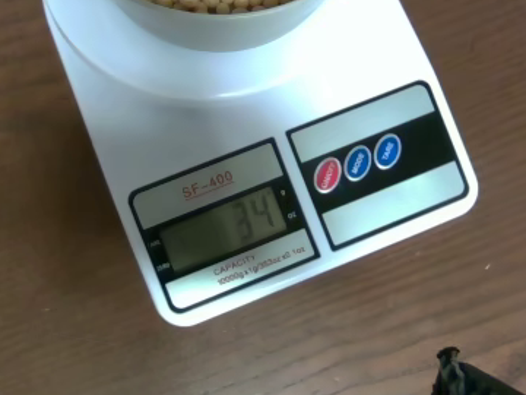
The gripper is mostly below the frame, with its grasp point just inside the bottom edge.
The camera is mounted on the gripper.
Operator: Find: distance between gripper tips and the bowl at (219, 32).
Robot: 5.0 in.
Operator: find the forward offset of the scale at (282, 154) from the fingertips along the gripper's pointing direction
Robot: 5.0 in.
Operator: You're trying to reach the display. Move left or right?
Robot: Right.
